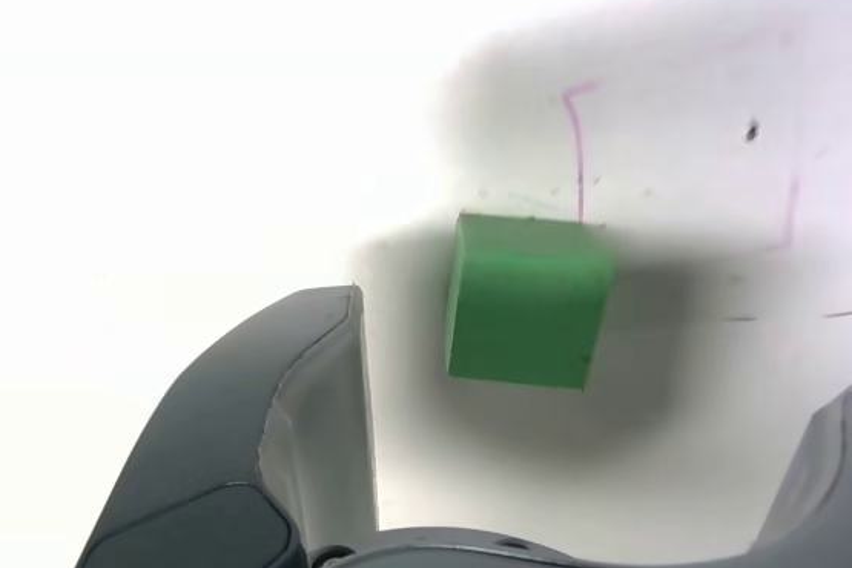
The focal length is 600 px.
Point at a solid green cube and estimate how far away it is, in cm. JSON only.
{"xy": [530, 306], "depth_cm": 17.0}
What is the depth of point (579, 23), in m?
0.17
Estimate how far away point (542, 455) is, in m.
0.23
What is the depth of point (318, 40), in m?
0.18
